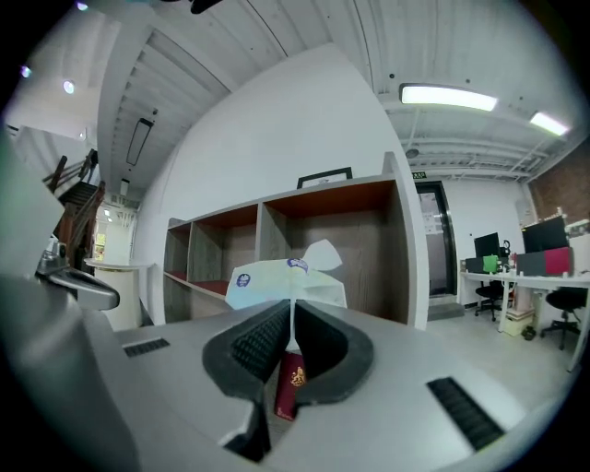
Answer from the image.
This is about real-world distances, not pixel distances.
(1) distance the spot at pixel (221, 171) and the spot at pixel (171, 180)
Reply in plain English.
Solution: The spot at pixel (221, 171) and the spot at pixel (171, 180) sit about 112.7 centimetres from each other.
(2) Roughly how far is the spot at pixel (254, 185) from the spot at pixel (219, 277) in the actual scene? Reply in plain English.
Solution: Taking depth into account, the spot at pixel (254, 185) and the spot at pixel (219, 277) are 37.0 centimetres apart.
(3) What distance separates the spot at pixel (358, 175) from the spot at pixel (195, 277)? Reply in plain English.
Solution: The spot at pixel (195, 277) lies at a distance from the spot at pixel (358, 175) of about 57.9 centimetres.
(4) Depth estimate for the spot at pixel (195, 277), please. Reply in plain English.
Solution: The depth of the spot at pixel (195, 277) is 39.6 centimetres.
